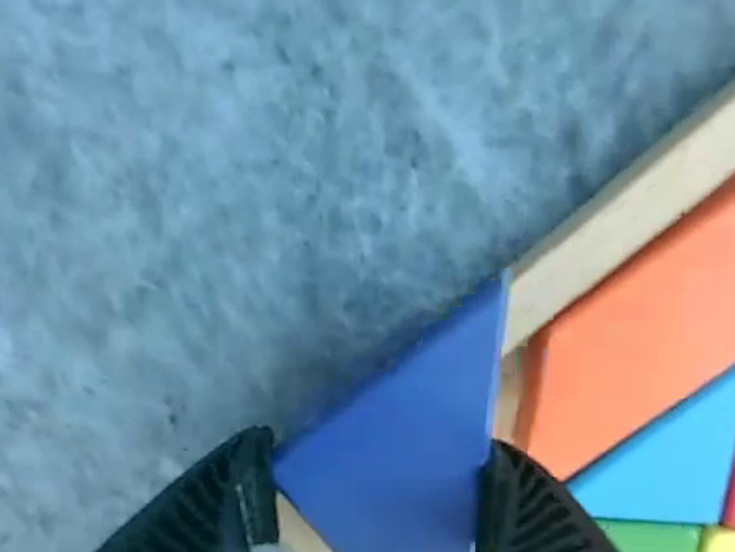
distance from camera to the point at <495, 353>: 110 millimeters
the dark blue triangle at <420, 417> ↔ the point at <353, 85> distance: 54 millimeters
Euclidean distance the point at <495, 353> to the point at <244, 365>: 47 millimeters
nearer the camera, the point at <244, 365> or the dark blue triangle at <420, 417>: the dark blue triangle at <420, 417>
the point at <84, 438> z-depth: 134 millimeters
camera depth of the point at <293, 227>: 127 millimeters
